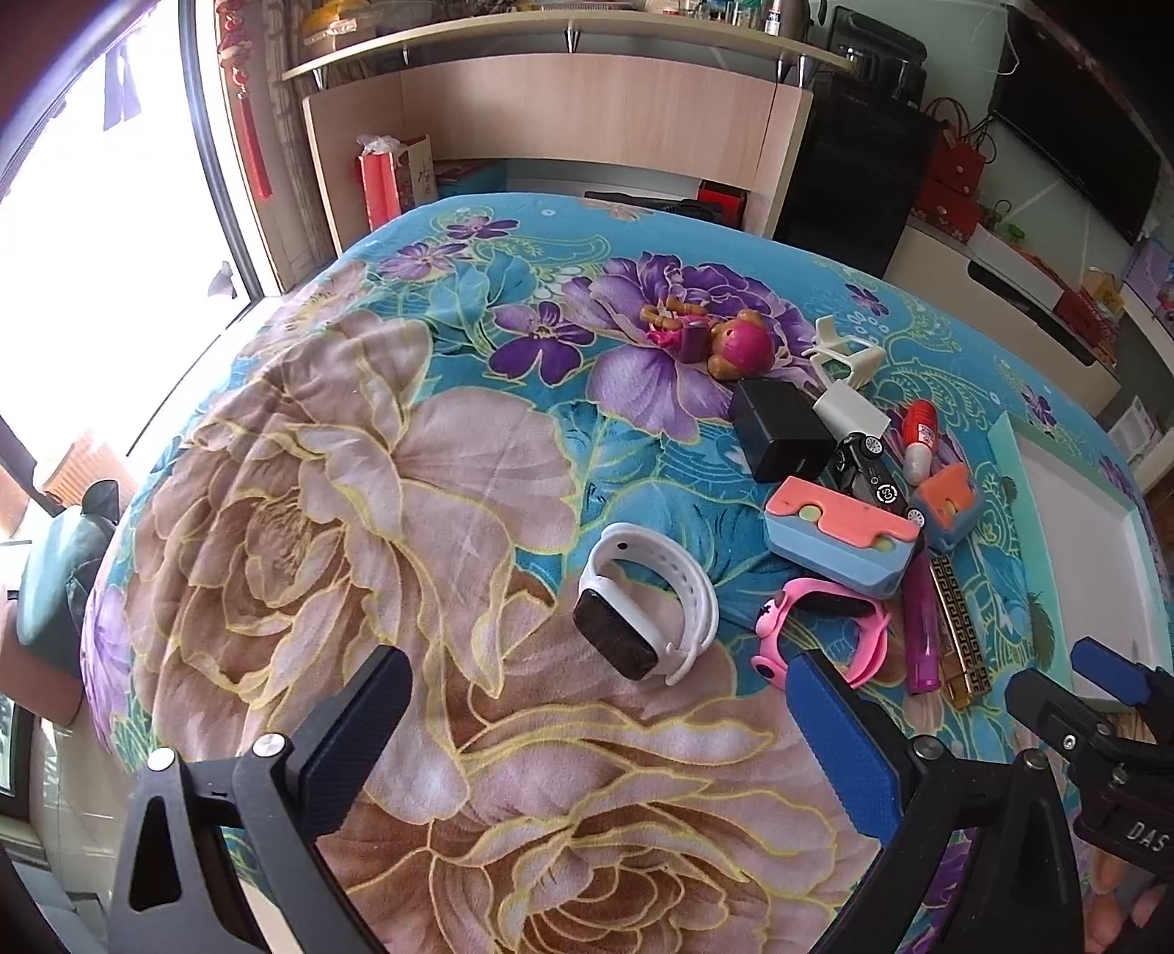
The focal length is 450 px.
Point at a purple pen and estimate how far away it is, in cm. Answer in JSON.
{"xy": [919, 601], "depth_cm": 17.2}
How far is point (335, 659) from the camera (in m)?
0.156
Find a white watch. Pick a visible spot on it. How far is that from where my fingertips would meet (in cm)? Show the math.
Where the fingertips would meet: pixel (594, 634), depth ≈ 13.1 cm
White watch: pixel (609, 617), depth ≈ 15.0 cm
Forward = object depth − fingertip depth = 15.0 − 13.1 = 1.9 cm
Right of the fingertips ≈ 0.5 cm
Down from the fingertips ≈ -0.1 cm
Total distance = √(forward² + right² + down²) = √(1.9² + 0.5² + (-0.1)²) = 2.0 cm
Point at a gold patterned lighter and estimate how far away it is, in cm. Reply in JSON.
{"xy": [963, 667], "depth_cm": 15.3}
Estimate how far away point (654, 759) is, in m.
0.148
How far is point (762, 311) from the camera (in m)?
0.301
